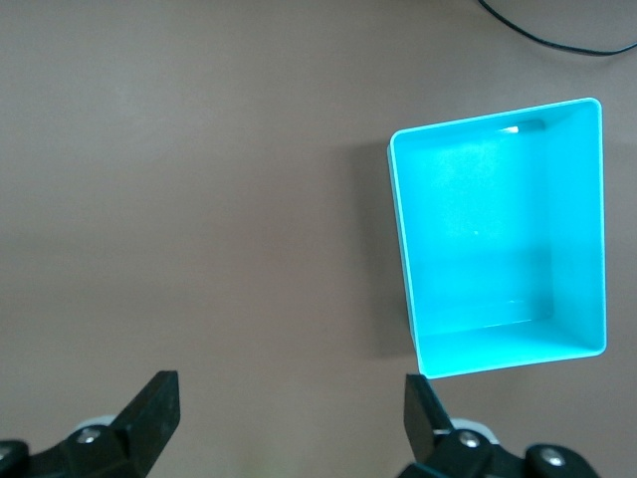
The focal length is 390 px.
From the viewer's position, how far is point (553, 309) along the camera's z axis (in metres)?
0.58

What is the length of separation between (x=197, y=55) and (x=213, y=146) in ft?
0.41

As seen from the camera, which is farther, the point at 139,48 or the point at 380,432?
the point at 380,432

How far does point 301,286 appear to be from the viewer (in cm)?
58.8

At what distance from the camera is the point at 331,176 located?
554 millimetres

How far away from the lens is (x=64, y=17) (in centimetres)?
51.8

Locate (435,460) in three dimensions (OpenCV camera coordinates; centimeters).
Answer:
(2.9, 5.5, 9.6)

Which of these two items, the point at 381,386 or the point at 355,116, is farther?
the point at 381,386

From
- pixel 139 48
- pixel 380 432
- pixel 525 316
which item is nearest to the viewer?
pixel 139 48

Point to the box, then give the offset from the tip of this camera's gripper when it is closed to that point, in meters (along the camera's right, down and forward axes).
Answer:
(503,250), offset (0.282, -0.045, 0.406)

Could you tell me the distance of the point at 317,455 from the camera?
2.132ft

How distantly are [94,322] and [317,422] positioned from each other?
0.40 metres

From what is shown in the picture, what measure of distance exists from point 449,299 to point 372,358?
152 millimetres

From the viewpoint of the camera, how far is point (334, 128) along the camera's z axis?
1.772ft

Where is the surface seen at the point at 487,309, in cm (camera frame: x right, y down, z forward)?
(25.5, 10.5, 58.9)

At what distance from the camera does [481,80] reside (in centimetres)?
52.3

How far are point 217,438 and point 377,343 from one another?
319mm

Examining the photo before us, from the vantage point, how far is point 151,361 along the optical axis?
24.38 inches
